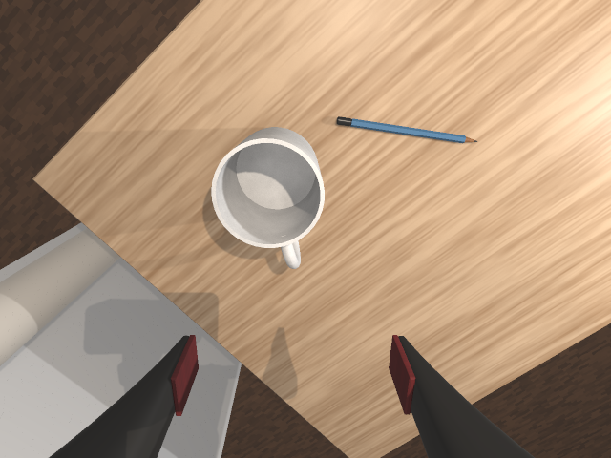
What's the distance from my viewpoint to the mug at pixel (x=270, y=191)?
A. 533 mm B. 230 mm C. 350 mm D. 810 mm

C.

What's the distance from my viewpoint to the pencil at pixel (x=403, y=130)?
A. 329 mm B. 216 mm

A.

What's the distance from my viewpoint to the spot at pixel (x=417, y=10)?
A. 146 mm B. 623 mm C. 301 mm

C.

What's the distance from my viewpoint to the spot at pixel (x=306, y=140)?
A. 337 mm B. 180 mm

A.

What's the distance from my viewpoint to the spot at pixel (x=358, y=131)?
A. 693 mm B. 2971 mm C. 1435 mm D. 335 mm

D.

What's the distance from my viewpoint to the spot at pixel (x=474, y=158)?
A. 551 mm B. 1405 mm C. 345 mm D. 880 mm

C.

